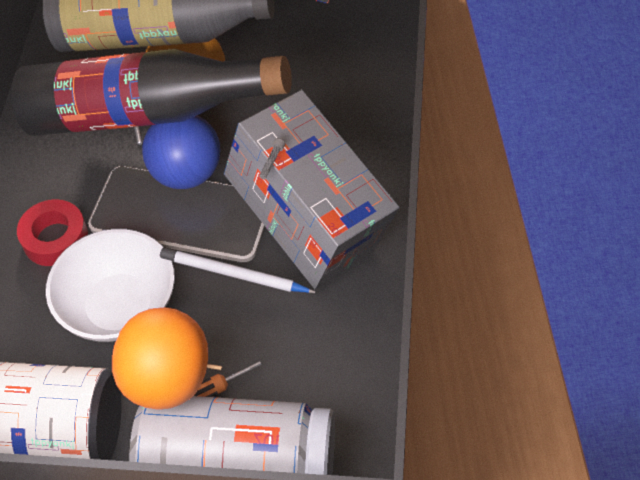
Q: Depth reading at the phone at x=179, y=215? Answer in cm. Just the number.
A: 94.3
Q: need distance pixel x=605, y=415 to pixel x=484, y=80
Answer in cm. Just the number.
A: 73.3
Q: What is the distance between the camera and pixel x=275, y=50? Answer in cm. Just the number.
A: 105.7
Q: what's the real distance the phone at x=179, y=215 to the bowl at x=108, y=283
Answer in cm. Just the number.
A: 8.6
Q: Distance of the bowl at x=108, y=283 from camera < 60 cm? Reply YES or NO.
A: NO.
